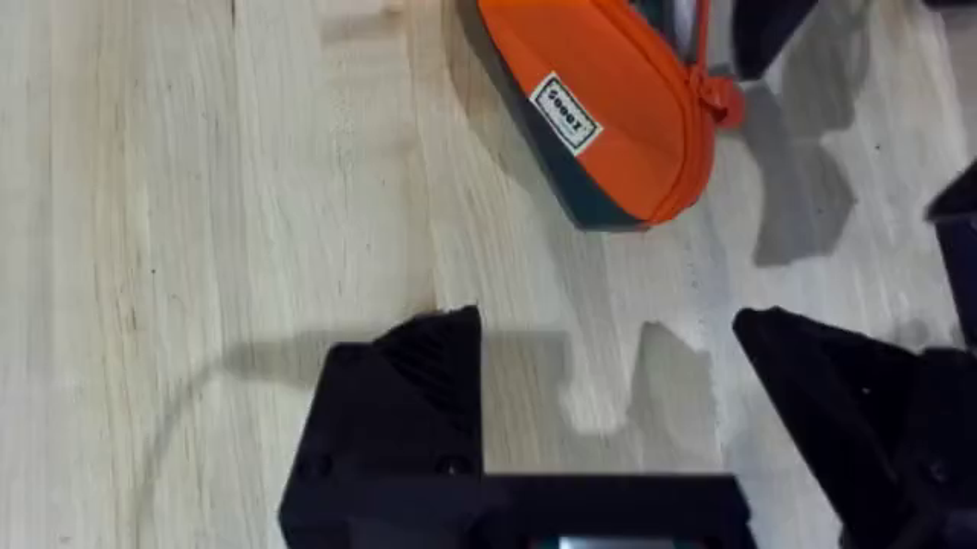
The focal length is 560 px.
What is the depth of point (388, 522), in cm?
9.6
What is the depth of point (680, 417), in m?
0.29
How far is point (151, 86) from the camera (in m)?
0.29
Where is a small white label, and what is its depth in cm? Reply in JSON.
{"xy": [574, 124], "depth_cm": 26.4}
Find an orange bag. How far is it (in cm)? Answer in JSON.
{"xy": [626, 109], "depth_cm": 24.0}
